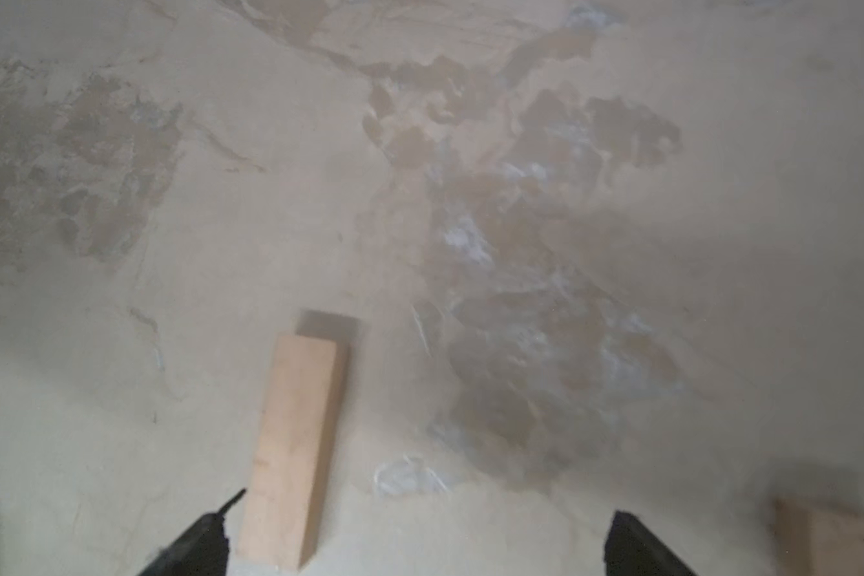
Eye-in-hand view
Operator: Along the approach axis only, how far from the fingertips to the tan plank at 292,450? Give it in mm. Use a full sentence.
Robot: Ignoring sideways offset, the tan plank at 292,450 is ahead of the fingertips along the gripper's axis by 56 mm.
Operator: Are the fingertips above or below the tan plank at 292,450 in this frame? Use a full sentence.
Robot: The fingertips appear below the tan plank at 292,450 in the frame.
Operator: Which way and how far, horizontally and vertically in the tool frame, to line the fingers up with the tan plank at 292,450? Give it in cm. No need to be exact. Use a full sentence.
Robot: In the end effector's frame, pointing the fingers straight at the tan plank at 292,450 calls for a shift of 4 cm left and 3 cm down.
